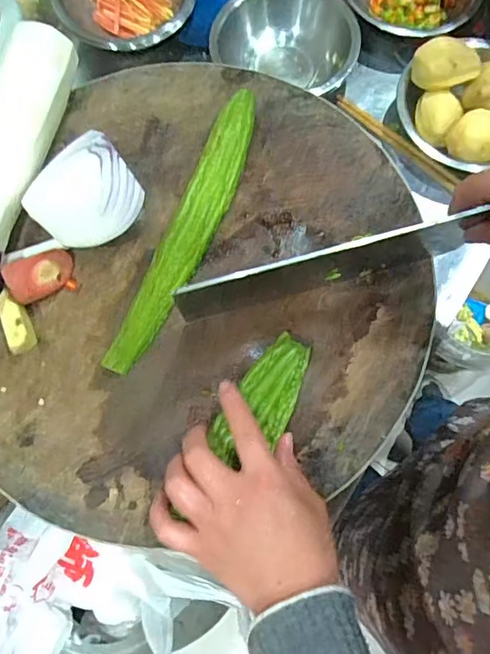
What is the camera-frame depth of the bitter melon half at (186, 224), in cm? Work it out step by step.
Edge pixels: (252, 93), (121, 374)
True size across the view ≈ 26.0 cm
Size in the image = √((252 − 121)² + (374 − 93)²) = 310 px
Focal length ≈ 500 px
Depth = focal length × true size / size in the image = 500 × 26.0 / 310 = 41.9 cm
